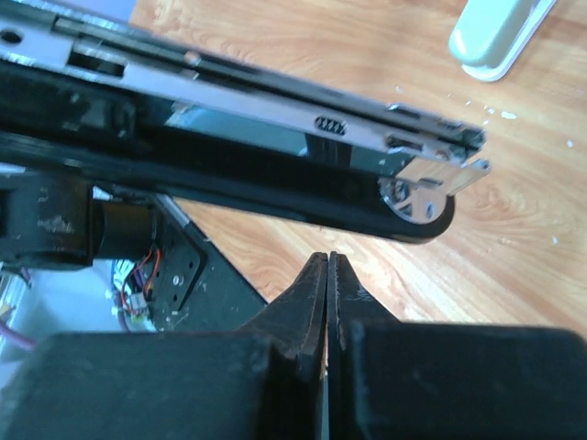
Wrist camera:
What is the distance between the camera and the point at column 495, row 191? (Unit: millimeters)
Approximately 226 millimetres.

What is the distance between the camera and the point at column 31, row 85? (Unit: millimeters)
Approximately 90 millimetres.

What is the distance between the camera and the point at column 571, row 138? (Unit: millimeters)
Approximately 203 millimetres.

